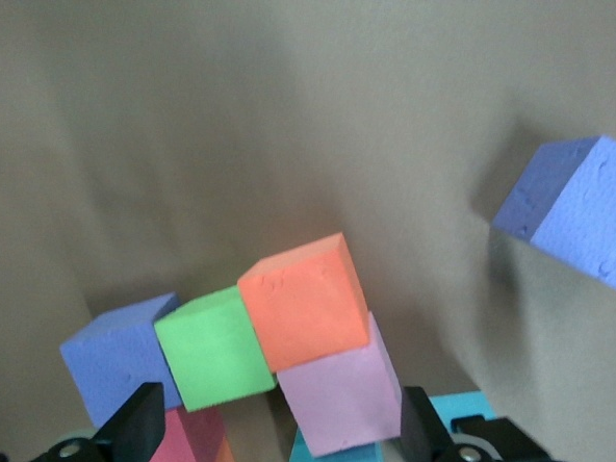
To close the gap between the orange block @ (x=302, y=293) and the light blue cube @ (x=572, y=203) by moving only the light blue cube @ (x=572, y=203), which way should the arm slide it in the image, right or left? Return JSON.
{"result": "left"}
To narrow the gap between the orange block @ (x=302, y=293) and the light blue cube @ (x=572, y=203) by nudging only the light blue cube @ (x=572, y=203), which side of the light blue cube @ (x=572, y=203) do you touch, right or left, in the camera's view? Return JSON.
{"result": "right"}
If you slide a card upward over the picture from the bottom, which of the orange block @ (x=302, y=293) or the purple block @ (x=343, y=395) disappears later? Return JSON.
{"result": "the orange block"}
Treating the picture as a map oriented with south at the top, which is further south: the orange block @ (x=302, y=293) or the purple block @ (x=343, y=395)? Return JSON.
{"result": "the orange block"}
